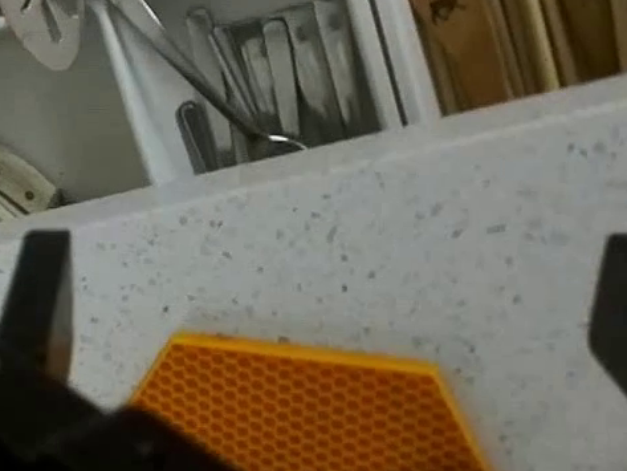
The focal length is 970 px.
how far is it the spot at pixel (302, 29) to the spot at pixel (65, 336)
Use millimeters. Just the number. 353
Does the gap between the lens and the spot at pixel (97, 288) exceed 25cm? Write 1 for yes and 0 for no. 1
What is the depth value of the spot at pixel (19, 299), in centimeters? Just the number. 12.9
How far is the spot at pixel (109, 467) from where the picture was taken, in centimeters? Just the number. 9.0
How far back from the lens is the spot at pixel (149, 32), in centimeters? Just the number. 45.1
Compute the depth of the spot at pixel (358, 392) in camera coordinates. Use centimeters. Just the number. 36.7
